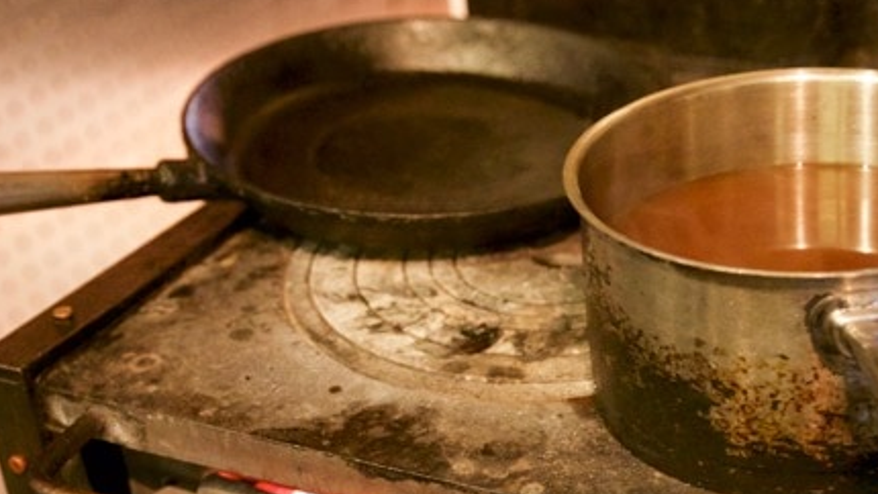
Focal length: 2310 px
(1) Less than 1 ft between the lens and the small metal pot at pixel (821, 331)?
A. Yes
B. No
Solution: B
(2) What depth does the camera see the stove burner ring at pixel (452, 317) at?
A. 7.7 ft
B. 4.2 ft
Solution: B
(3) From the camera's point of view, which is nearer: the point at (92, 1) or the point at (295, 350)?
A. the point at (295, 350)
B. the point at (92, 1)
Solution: A
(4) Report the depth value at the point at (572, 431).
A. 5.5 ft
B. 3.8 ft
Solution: B
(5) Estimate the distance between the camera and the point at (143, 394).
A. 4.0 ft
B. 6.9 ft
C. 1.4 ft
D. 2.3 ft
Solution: A
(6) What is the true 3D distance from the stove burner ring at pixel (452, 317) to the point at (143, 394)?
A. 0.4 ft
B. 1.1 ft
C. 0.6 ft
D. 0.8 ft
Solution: C
